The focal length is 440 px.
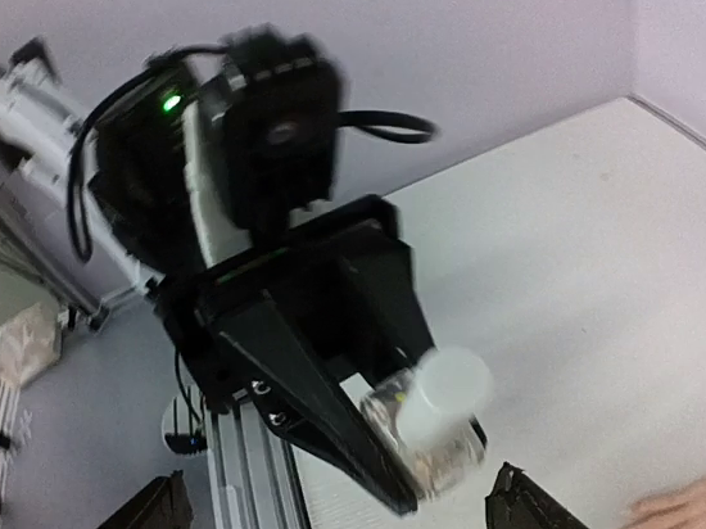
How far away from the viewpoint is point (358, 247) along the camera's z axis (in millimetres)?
159

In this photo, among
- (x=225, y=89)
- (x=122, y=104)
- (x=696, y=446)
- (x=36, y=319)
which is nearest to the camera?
(x=225, y=89)

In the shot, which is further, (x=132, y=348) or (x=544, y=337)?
(x=132, y=348)

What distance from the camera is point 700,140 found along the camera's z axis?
54.8 cm

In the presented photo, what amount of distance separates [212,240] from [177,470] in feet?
1.335

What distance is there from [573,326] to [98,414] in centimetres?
62.5

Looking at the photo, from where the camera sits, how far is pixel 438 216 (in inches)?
23.57

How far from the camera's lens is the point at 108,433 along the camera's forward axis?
508 mm

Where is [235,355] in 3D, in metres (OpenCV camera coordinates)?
(-0.037, 0.029, 0.136)

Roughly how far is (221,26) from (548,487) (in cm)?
60.1

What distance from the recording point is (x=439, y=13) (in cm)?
52.2

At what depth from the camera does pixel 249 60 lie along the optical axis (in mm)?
94

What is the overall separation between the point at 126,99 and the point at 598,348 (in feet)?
1.469

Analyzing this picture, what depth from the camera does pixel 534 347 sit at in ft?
1.398

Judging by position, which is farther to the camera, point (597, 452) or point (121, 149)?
point (597, 452)

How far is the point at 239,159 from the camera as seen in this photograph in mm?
110

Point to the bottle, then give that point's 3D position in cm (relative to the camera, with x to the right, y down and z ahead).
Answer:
(433, 429), at (2.0, 4.1, 10.4)

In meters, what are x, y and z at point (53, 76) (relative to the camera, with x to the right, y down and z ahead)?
(-0.252, -0.161, 0.292)
